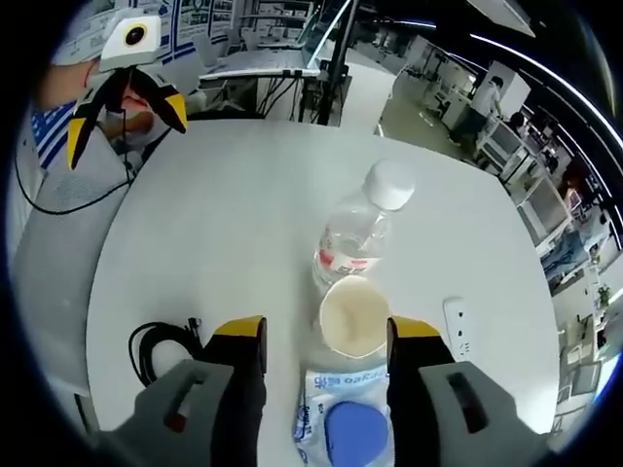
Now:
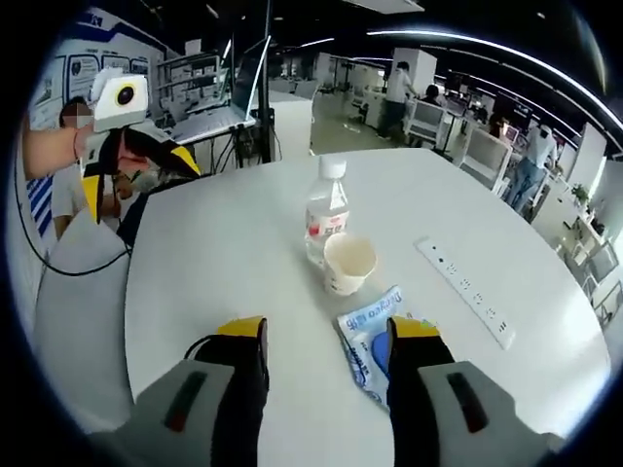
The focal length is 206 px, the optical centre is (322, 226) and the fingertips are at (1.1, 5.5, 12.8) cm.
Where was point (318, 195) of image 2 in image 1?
[354, 208]
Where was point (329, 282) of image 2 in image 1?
[319, 323]
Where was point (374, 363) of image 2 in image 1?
[321, 426]
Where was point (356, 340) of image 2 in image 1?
[316, 399]
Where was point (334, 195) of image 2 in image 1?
[374, 232]
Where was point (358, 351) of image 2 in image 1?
[311, 412]
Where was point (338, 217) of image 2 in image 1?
[364, 260]
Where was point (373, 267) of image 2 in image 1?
[377, 346]
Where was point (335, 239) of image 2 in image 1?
[348, 283]
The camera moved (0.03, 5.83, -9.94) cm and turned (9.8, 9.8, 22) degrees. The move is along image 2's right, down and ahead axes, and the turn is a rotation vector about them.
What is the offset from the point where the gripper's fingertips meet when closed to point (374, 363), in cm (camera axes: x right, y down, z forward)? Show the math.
In image 1: (321, 426)
Lens distortion: too large to triangulate
Depth by eye ≈ 21.1 cm
Right of the camera ≈ 6.5 cm
Down from the camera ≈ 17.2 cm
Offset = (right, down, depth) − fingertips = (6.5, 17.2, 21.1) − (1.1, 5.5, 12.8) = (5.4, 11.7, 8.3) cm
Would the fingertips close on that exact spot? no
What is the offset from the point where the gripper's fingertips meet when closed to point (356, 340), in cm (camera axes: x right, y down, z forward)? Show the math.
In image 1: (316, 399)
Lens distortion: too large to triangulate
Depth by eye ≈ 23.0 cm
Right of the camera ≈ 4.4 cm
Down from the camera ≈ 14.4 cm
Offset = (right, down, depth) − fingertips = (4.4, 14.4, 23.0) − (1.1, 5.5, 12.8) = (3.3, 8.9, 10.2) cm
Would the fingertips close on that exact spot? no
